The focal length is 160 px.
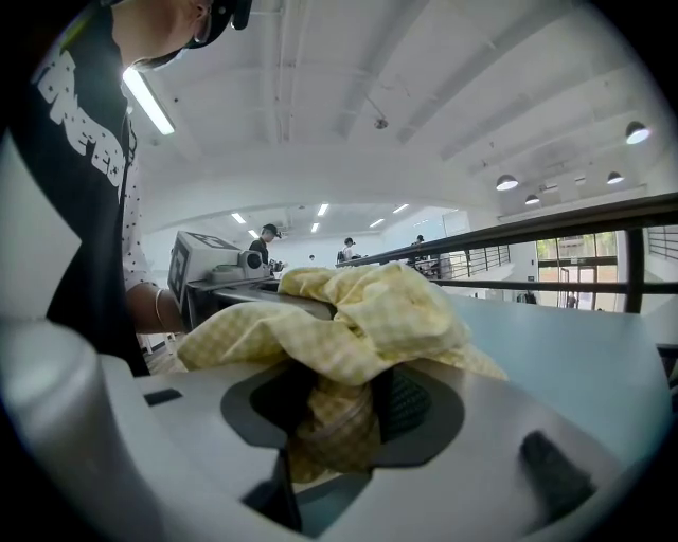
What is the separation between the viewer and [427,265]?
13.939ft

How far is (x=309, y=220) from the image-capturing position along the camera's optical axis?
551.2cm

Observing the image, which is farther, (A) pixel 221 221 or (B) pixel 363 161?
(A) pixel 221 221

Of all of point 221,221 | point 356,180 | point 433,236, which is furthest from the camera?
point 433,236

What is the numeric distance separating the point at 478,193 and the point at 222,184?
7.180 metres

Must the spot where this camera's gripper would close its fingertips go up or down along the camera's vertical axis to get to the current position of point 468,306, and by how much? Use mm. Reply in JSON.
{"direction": "down", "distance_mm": 72}

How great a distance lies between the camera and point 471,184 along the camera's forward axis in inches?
161.55

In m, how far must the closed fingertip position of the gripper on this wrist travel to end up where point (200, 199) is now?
3.378

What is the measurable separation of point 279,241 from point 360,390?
5.884m

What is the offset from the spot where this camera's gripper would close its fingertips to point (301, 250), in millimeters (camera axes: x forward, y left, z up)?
(5448, 1481, 767)

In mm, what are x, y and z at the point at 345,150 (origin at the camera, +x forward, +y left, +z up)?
(2827, -58, 2462)

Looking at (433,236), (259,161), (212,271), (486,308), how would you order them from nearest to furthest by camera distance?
1. (212,271)
2. (486,308)
3. (259,161)
4. (433,236)

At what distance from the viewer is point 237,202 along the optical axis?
228.1 cm

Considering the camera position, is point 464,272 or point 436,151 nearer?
point 436,151

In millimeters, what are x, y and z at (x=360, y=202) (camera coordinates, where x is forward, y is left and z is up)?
(2985, -348, 1334)

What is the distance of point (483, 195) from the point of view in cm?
435.2

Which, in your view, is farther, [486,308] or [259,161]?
[259,161]

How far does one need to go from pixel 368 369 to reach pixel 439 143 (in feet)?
16.533

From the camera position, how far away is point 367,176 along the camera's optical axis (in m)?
2.993

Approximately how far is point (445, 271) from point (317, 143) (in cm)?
448.9

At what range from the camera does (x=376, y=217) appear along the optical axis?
5584 millimetres

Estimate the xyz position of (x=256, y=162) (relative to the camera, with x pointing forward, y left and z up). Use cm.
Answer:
(233.0, 154.4, 193.7)

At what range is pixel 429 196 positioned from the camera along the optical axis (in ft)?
11.565

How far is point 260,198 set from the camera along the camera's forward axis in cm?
239.6

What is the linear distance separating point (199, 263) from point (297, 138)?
3570mm

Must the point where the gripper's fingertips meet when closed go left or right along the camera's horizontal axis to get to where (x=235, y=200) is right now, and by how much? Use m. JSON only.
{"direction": "left", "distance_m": 1.807}

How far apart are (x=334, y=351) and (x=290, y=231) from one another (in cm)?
579.0
